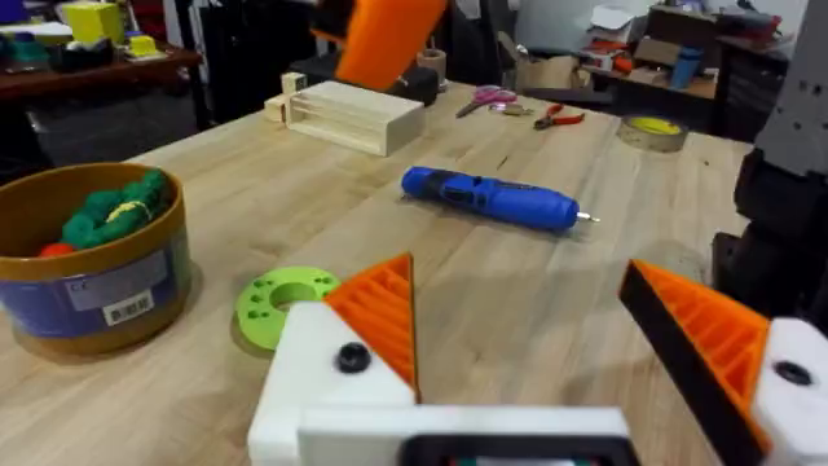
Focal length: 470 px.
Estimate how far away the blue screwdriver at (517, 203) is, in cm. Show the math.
Physical span ~ 23.7 cm
Endpoints: (403, 182), (598, 219)
Span in the image = sqrt((598 - 403)**2 + (219 - 182)**2) = 198 px
Distance from the camera = focal length * physical span / span in the image = 470 * 23.7 / 198 = 56.3 cm
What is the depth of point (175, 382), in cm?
33.5
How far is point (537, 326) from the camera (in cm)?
40.6
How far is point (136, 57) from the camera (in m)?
1.387
